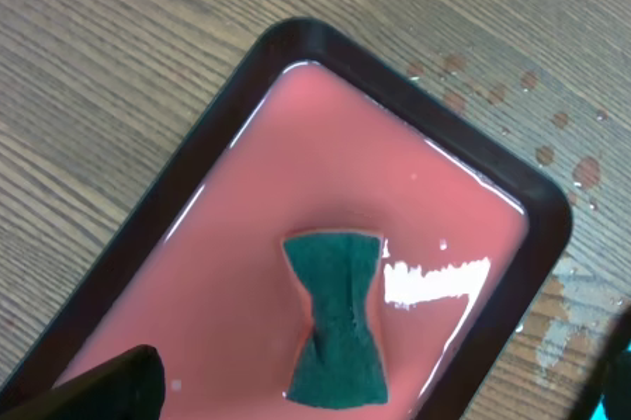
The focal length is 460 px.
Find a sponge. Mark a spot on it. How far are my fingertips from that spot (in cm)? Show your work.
Where the fingertips would meet: pixel (380, 372), depth ≈ 9.5 cm
Sponge: pixel (337, 318), depth ≈ 22.8 cm
Ahead = object depth − fingertip depth = 22.8 − 9.5 = 13.3 cm
Right of the fingertips ≈ -2.2 cm
Down from the fingertips ≈ 2.0 cm
Total distance = √(ahead² + right² + down²) = √(13.3² + (-2.2)² + 2.0²) = 13.6 cm
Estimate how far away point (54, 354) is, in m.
0.220
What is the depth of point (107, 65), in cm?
25.7
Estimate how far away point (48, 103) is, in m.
0.252
